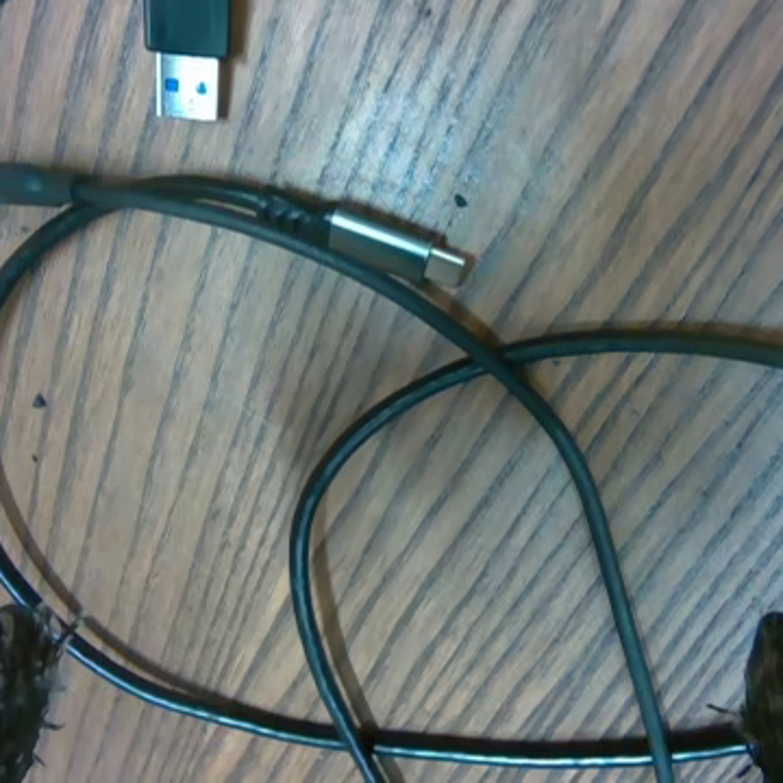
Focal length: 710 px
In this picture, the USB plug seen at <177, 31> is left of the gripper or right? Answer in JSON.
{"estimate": "left"}
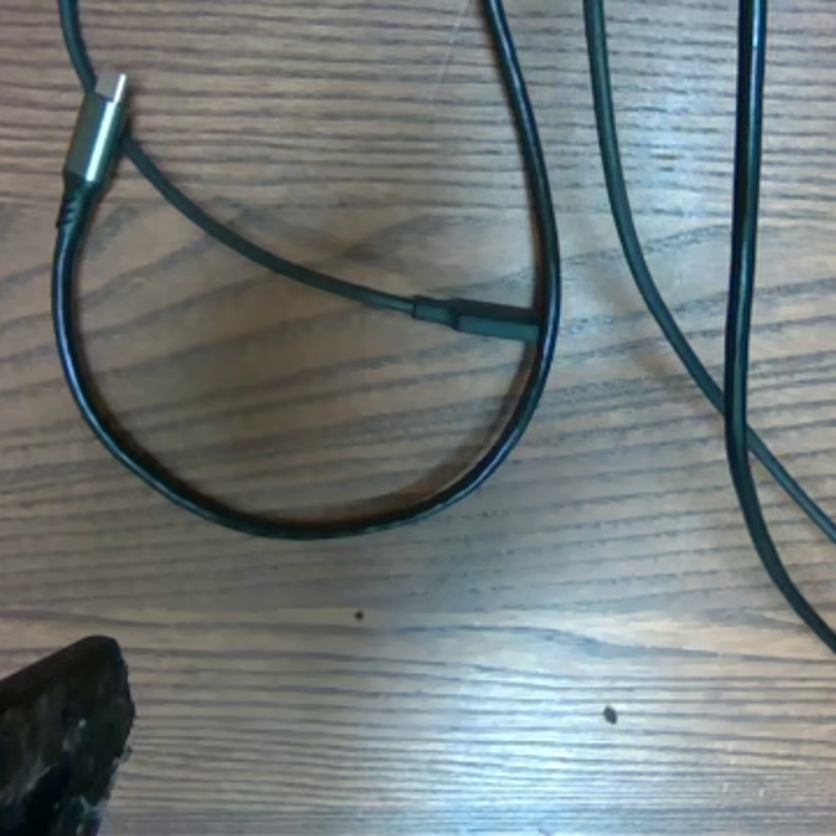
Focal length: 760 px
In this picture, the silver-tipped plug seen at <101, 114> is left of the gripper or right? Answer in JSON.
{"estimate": "left"}
